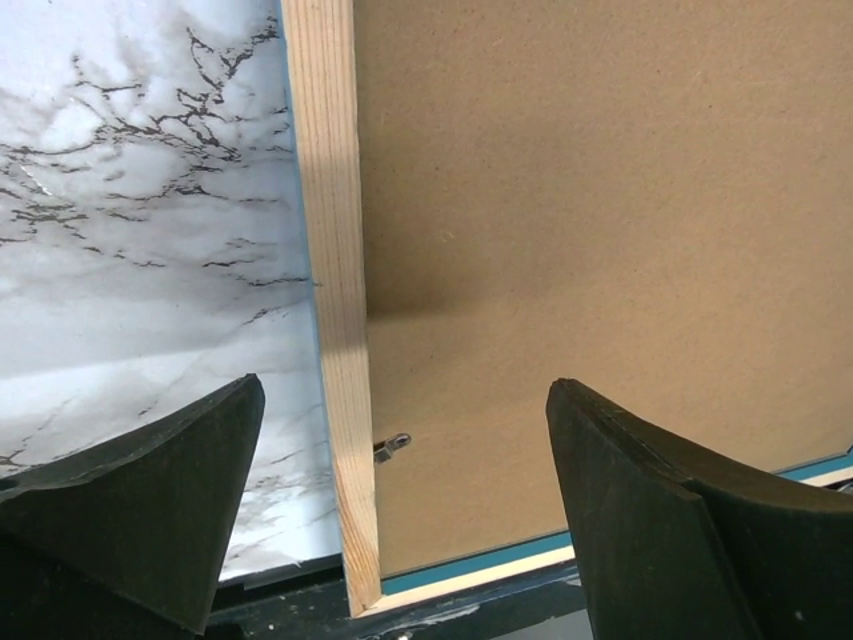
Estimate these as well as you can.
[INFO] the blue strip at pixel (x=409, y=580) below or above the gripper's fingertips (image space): below
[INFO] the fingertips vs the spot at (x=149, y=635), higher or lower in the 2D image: higher
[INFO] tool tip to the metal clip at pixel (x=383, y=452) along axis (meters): 0.01
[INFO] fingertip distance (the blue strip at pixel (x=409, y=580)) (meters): 0.15
